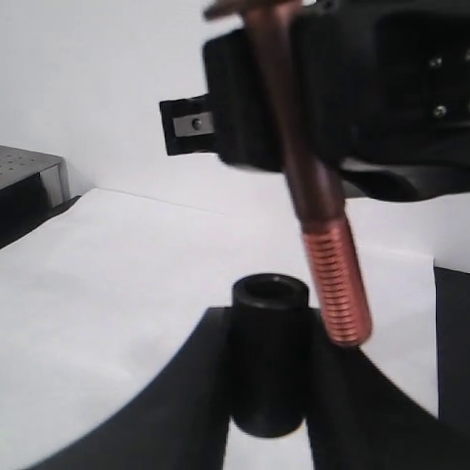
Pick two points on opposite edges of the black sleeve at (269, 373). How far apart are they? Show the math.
Real size: about 3.6 cm
Endpoints: (269, 273), (269, 438)
Size in pixels = 438 - 273 = 165 px
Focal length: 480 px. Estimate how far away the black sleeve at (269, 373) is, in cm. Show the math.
Distance = focal length * real size / size in pixels = 480 * 3.6 / 165 = 10.5 cm
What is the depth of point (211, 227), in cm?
72.3
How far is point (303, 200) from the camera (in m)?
0.087
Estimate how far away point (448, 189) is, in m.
0.126
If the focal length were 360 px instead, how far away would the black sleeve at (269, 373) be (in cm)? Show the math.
Distance = focal length * real size / size in pixels = 360 * 3.6 / 165 = 7.9 cm
